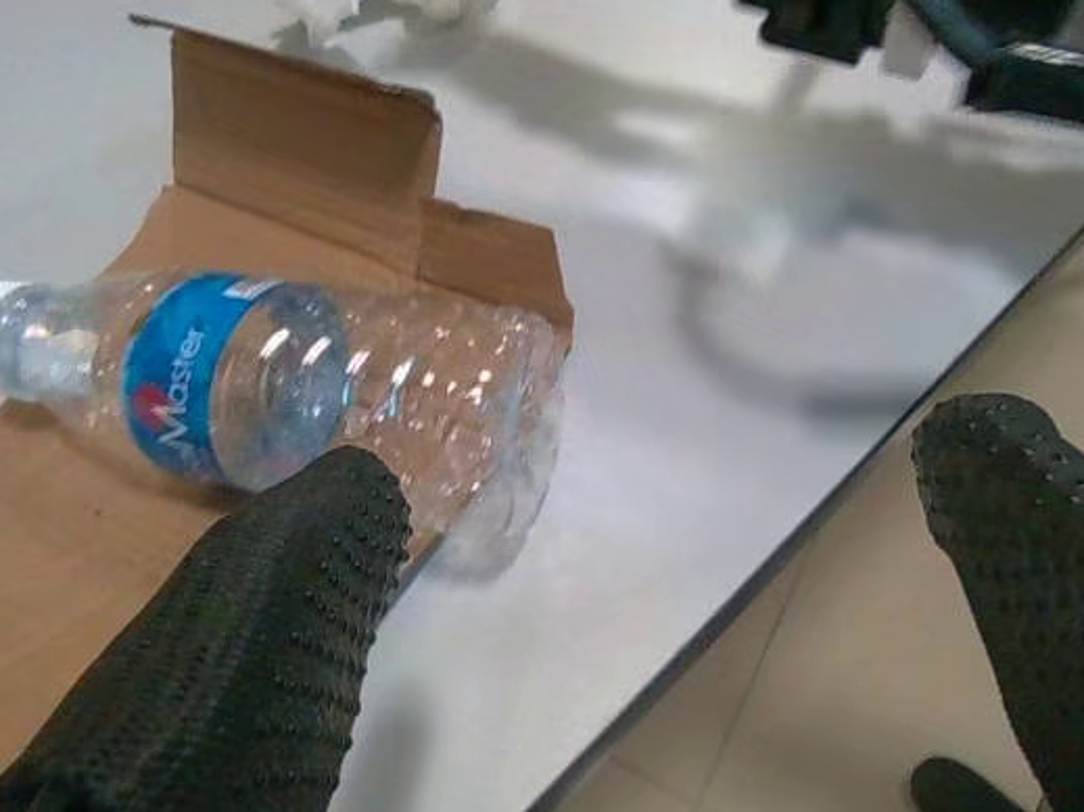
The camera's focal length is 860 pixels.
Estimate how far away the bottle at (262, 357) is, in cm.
19.3
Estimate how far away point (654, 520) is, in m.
0.210
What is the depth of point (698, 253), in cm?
25.3
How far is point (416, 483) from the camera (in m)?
0.185
